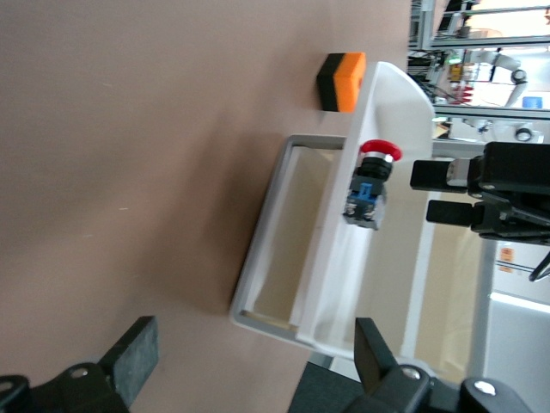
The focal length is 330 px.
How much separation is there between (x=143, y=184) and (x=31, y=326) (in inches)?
5.10

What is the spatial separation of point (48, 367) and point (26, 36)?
222mm

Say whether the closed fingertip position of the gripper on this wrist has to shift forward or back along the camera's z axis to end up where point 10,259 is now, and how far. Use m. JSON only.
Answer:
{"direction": "forward", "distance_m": 0.042}

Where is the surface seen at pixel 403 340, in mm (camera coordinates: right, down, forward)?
(138, 142, 363)

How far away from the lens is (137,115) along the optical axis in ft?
0.887

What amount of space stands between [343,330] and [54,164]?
325 millimetres

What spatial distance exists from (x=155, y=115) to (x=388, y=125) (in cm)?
28.2

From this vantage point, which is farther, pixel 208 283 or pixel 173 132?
pixel 208 283

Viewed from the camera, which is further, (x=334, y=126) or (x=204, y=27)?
(x=334, y=126)

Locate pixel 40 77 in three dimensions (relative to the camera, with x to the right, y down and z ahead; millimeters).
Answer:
(-146, -82, 204)

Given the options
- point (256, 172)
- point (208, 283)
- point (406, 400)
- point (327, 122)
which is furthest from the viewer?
point (327, 122)

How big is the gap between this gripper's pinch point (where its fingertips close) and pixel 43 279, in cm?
16.3

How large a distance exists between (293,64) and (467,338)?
0.417 m

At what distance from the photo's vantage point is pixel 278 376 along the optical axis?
0.666 meters

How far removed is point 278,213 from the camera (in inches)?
18.70

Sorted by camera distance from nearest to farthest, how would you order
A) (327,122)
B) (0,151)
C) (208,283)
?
(0,151) < (208,283) < (327,122)

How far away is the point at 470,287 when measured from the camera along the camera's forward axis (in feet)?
1.189

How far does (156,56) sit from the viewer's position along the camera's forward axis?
276mm

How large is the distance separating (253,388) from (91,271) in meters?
0.418

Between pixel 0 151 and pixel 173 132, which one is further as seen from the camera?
pixel 173 132

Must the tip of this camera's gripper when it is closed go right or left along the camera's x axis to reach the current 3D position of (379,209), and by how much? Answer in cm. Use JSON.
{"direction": "right", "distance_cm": 11.5}

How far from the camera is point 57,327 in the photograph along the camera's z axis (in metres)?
0.241

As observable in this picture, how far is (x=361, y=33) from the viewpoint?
2.450ft

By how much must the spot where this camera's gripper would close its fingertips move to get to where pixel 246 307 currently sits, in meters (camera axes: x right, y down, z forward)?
(-0.031, 0.067, 0.277)

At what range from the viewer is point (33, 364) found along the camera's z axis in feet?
0.757

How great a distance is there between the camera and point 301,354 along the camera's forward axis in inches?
30.29

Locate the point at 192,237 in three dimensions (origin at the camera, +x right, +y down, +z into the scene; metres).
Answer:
(-0.092, 0.030, 0.358)
